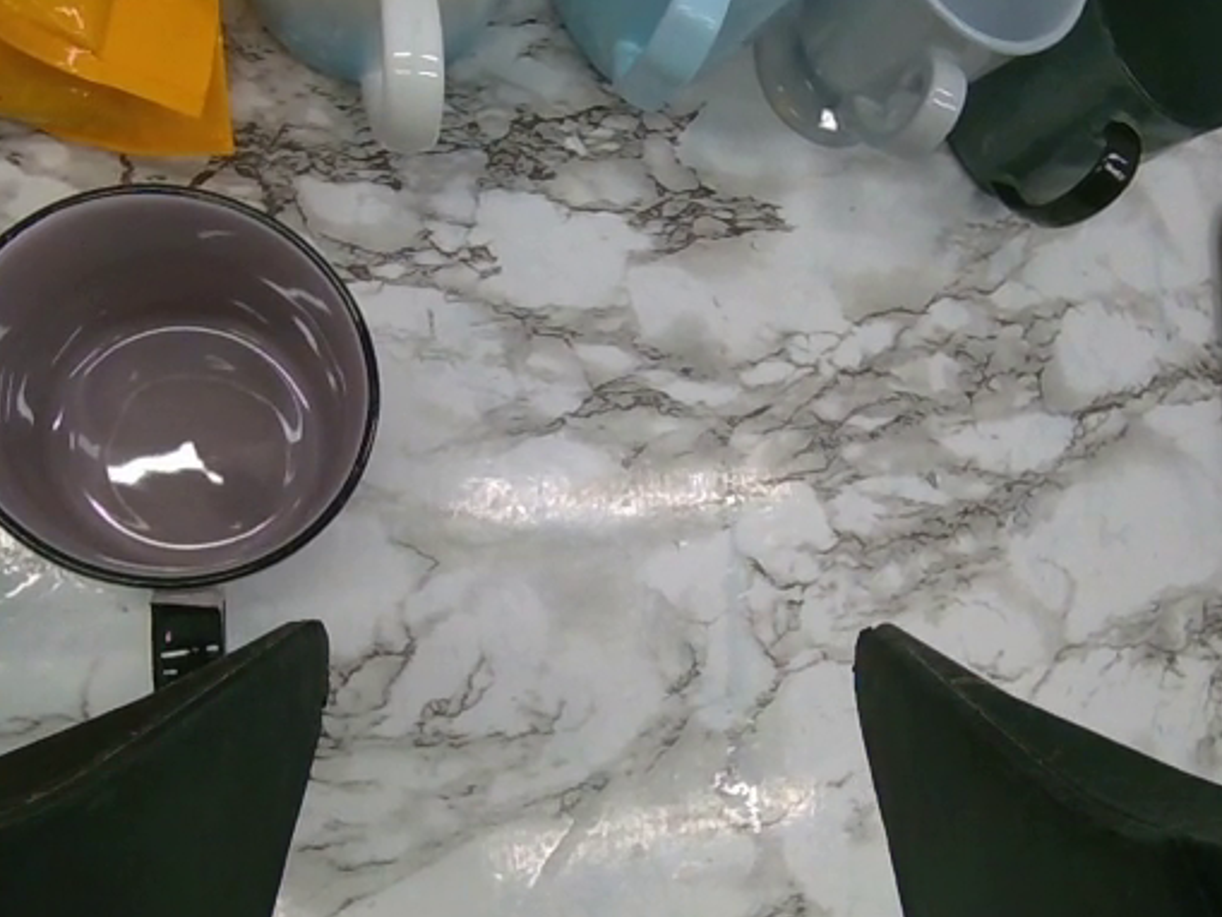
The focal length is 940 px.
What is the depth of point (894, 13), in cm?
29.8
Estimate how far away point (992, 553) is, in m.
0.400
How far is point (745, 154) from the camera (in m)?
0.367
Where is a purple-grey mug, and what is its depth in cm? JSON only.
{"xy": [154, 387], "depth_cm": 27.8}
